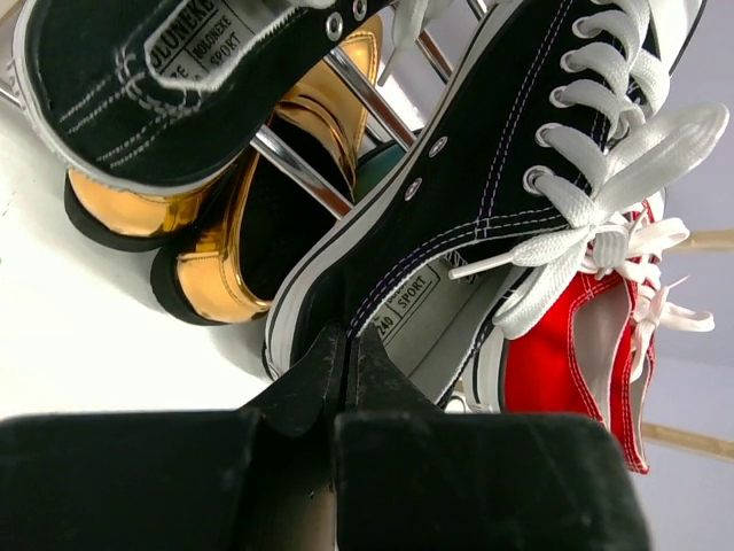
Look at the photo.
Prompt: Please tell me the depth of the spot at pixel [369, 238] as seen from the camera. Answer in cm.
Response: 14.7

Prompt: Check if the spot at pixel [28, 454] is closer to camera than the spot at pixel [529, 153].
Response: yes

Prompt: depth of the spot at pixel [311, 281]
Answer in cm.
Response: 15.2

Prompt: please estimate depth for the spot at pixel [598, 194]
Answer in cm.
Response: 12.4

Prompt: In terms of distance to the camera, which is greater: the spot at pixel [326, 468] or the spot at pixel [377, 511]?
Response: spot at pixel [326, 468]

